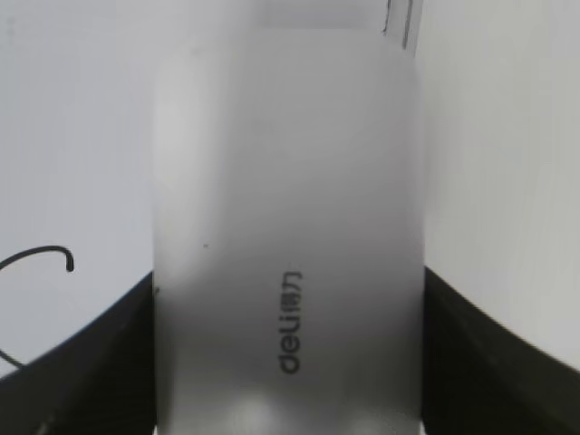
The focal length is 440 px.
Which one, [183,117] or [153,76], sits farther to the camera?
[153,76]

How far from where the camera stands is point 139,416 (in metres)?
0.09

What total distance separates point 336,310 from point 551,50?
0.763ft

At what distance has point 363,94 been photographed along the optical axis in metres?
0.10

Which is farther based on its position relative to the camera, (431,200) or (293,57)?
(431,200)

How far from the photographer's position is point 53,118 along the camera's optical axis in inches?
9.12

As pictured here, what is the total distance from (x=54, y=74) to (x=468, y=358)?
23.6 centimetres

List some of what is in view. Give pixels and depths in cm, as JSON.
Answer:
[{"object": "blackboard", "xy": [73, 136], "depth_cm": 23.2}, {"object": "eraser", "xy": [288, 208], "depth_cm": 10.1}]

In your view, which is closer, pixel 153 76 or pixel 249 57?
pixel 249 57

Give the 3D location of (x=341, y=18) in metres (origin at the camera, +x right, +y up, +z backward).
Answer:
(0.027, 0.099, -0.242)

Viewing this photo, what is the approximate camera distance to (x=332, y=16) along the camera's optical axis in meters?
0.24

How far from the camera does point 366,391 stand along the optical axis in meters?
0.10

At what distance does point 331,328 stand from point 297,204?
0.03 metres

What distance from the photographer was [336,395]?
104mm

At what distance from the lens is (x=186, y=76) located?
0.10 meters

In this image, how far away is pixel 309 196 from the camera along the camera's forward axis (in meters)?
0.10

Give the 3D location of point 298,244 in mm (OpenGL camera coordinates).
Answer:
(2, -10, -102)
